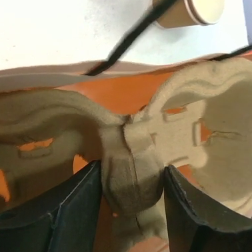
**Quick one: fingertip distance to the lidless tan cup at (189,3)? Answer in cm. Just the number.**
32.0

